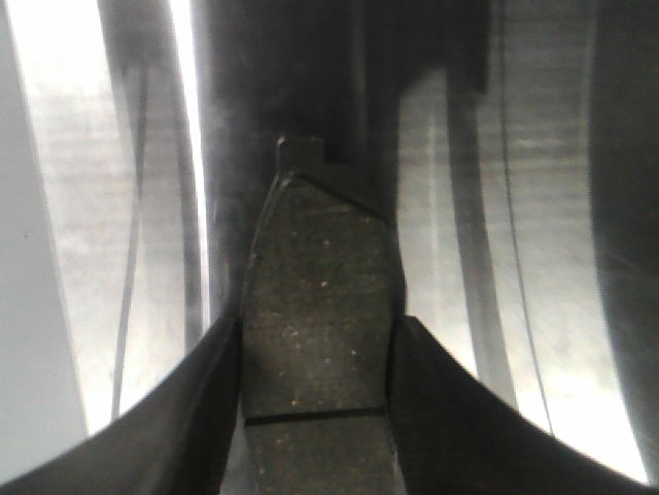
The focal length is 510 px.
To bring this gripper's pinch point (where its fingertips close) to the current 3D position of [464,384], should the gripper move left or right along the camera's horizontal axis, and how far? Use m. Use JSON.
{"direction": "right", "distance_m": 0.026}

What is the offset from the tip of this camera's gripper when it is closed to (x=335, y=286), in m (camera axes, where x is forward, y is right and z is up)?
(-0.011, 0.004, 0.017)

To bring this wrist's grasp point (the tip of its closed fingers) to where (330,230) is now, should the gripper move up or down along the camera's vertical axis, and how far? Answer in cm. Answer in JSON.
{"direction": "up", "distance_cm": 2.9}

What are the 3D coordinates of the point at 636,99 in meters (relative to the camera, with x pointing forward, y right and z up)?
(0.118, 0.074, 0.029)

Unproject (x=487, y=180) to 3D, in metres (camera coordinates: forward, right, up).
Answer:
(0.123, 0.041, 0.011)

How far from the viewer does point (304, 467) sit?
117 millimetres

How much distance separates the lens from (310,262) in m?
0.108

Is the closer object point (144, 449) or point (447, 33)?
point (144, 449)

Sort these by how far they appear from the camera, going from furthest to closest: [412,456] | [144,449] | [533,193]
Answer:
[533,193] → [412,456] → [144,449]

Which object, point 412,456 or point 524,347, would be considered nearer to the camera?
point 412,456

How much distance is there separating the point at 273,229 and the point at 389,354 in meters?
0.040

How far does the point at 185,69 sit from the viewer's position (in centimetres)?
11.5

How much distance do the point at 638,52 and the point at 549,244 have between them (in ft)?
0.158

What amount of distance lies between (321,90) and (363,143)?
0.016m

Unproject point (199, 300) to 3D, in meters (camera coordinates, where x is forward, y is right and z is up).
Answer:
(0.126, -0.029, -0.019)

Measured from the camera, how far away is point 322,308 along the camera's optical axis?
110 mm

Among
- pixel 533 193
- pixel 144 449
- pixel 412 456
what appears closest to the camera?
pixel 144 449

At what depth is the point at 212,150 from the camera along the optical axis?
0.390 feet

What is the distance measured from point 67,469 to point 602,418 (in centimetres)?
13.7

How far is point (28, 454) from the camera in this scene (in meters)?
0.144

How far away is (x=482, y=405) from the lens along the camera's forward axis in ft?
0.275

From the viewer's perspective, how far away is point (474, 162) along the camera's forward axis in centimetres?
12.2

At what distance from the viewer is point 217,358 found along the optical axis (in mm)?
96

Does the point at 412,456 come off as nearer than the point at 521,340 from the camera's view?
Yes

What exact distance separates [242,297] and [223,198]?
24 mm

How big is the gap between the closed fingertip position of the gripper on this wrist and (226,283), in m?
0.028

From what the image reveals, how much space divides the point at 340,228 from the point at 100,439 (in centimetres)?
5.8
